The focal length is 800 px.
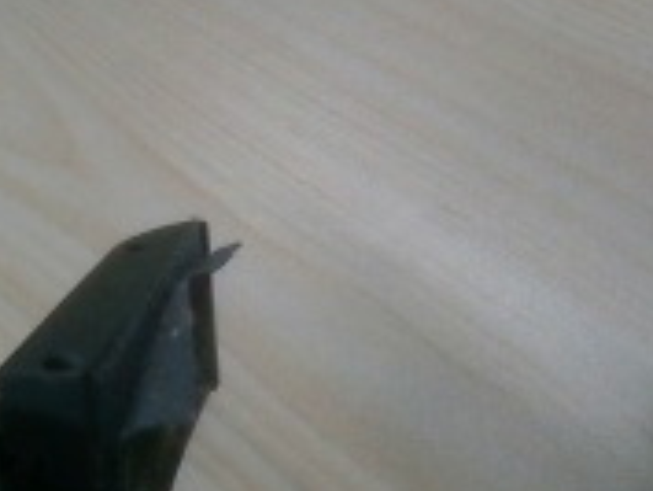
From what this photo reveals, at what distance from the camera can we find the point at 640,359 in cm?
12.8

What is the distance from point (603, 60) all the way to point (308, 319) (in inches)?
3.00

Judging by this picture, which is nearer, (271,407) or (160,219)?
(271,407)

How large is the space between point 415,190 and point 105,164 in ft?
0.213

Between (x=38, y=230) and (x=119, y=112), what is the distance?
0.098 feet

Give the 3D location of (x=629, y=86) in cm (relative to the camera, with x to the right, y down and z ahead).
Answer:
(5.8, -3.0, 14.9)

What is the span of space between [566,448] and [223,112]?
0.094 m

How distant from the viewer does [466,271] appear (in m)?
0.141

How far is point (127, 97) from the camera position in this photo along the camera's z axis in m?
0.175

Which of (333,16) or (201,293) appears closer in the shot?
(201,293)

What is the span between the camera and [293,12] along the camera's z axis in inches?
6.91

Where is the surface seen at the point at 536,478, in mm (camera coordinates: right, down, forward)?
(33, 36, 124)

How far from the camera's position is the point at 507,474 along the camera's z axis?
4.93 inches

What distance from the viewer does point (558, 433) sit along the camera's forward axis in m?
0.126

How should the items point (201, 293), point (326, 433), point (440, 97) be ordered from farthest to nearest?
point (440, 97), point (326, 433), point (201, 293)

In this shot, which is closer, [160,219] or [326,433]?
[326,433]

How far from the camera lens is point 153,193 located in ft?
0.535

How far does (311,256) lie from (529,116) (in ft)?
0.163

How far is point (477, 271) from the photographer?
0.140 metres

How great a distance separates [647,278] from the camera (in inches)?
5.23

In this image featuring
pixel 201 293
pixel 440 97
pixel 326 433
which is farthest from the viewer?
pixel 440 97

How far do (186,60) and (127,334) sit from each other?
0.113 metres

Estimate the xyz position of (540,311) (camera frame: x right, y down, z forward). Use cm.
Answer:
(3.7, 1.1, 13.5)
